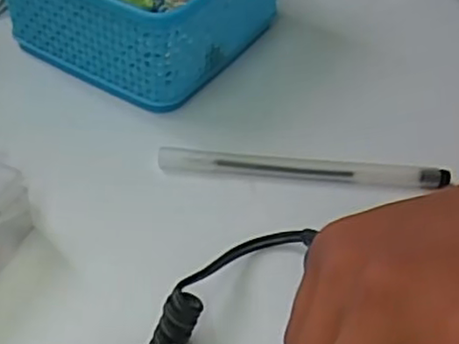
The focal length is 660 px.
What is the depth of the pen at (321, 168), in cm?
33.1
